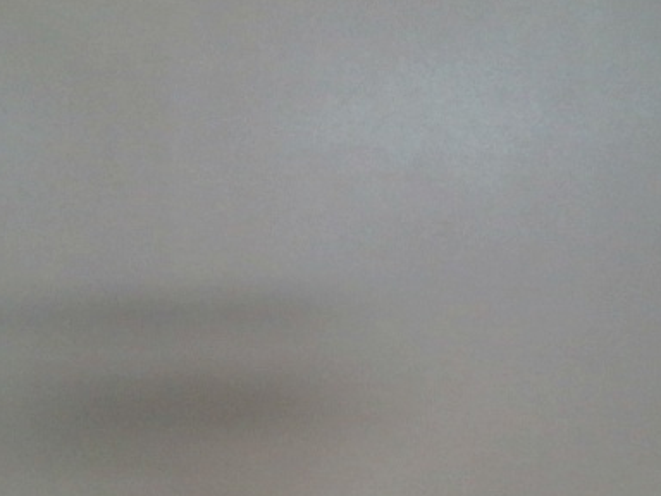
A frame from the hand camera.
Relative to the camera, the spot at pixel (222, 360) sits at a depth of 63.0cm.
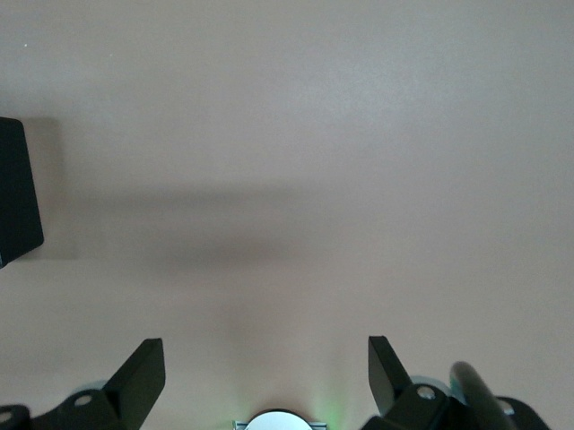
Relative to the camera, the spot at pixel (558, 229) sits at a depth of 58.0cm.
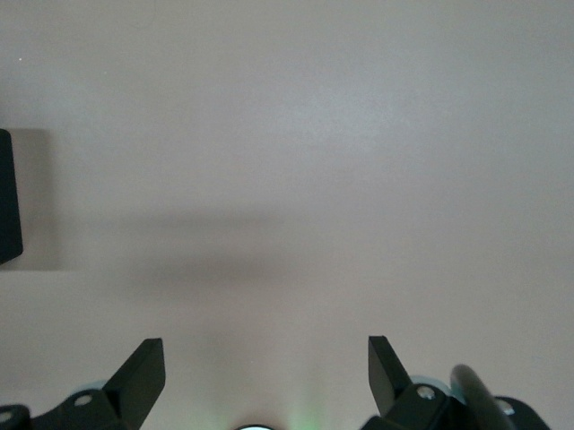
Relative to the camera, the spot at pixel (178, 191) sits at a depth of 61.5cm.
